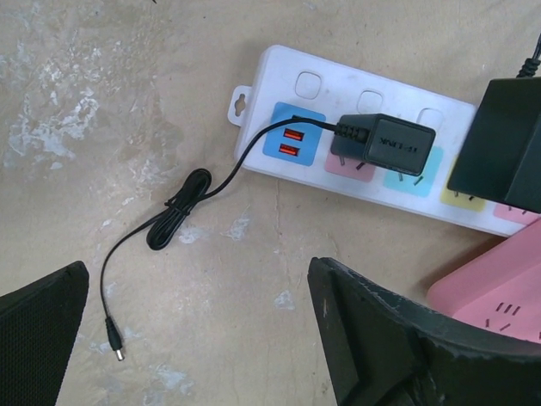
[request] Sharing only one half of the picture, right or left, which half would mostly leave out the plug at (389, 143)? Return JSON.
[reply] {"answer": "left"}
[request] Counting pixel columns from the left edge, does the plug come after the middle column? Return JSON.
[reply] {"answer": "yes"}
